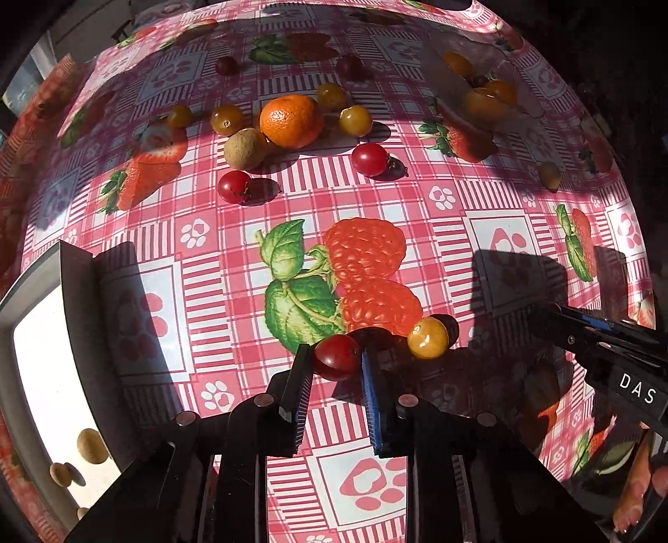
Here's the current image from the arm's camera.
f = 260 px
Q1. please estimate depth for point 358,418
In centimetres, please.
A1. 12.8 centimetres

Q2. What is the distance between point 402,356 and point 373,239, measured point to point? In centimetres, please.
A2. 6.8 centimetres

Q3. farther from camera: point 292,261 or point 244,416?
A3. Point 292,261

Q4. Give the 3D distance separating point 244,416 and point 358,418. In centimetres, please.
A4. 7.8 centimetres

Q5. From this vantage point, how far off is point 151,338? In centimetres, please.
A5. 12.2 centimetres

Q6. how far away is point 402,356 from the camera in this shot
In centimetres, please.
A6. 13.7 centimetres

Q7. What's the range from the camera to point 373,239? In centimetres, please.
A7. 14.6 centimetres

